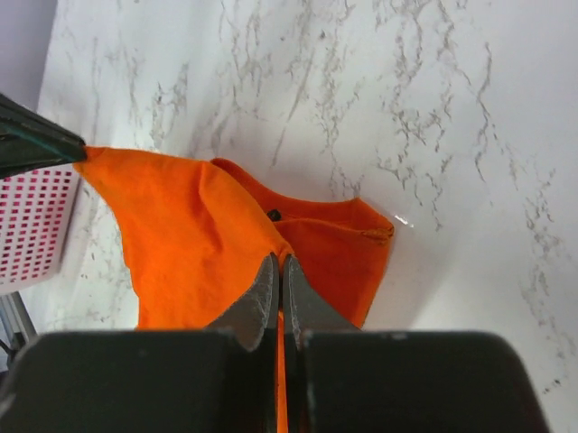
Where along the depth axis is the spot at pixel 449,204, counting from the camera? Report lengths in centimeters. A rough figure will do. 19 cm
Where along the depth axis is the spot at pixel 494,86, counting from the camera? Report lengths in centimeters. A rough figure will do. 17 cm
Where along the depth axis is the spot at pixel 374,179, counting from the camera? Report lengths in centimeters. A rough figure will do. 21 cm
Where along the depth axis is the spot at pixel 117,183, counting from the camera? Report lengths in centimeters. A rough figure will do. 24 cm
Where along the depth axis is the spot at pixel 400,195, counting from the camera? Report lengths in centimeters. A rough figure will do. 20 cm
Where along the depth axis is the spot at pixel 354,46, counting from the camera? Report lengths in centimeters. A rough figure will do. 23 cm
